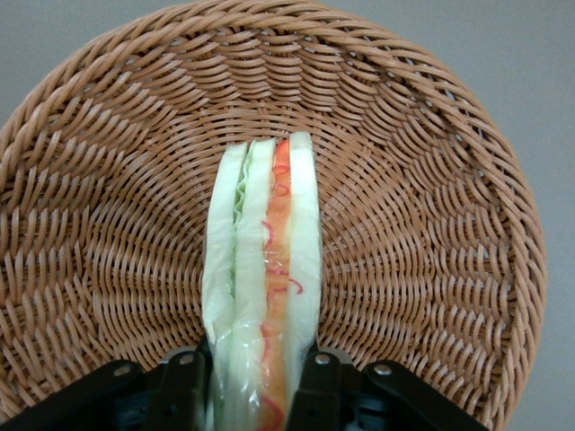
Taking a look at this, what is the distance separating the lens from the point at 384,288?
0.697 ft

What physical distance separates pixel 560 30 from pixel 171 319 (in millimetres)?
299

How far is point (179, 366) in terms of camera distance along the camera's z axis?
4.44 inches

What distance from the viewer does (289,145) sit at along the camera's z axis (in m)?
0.172

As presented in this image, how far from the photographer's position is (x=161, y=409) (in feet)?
0.284

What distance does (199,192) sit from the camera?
21.1 centimetres

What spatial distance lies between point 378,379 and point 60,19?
25.7cm

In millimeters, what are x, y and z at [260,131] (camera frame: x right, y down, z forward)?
(-18, -52, 206)

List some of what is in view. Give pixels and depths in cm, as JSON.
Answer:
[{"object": "sandwich", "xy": [265, 260], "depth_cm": 13.7}, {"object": "basket", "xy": [109, 225], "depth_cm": 21.2}]

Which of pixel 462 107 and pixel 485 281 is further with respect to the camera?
pixel 485 281

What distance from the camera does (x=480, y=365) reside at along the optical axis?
0.187m

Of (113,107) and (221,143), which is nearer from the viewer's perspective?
(113,107)

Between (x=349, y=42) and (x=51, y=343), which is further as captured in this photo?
(x=51, y=343)

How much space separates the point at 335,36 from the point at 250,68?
4.8 centimetres

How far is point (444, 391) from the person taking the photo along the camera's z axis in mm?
200

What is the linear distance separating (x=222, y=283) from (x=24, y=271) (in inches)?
5.17

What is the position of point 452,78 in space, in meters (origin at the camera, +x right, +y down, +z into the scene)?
(0.075, -0.065, 0.160)

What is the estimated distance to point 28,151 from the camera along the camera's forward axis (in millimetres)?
168
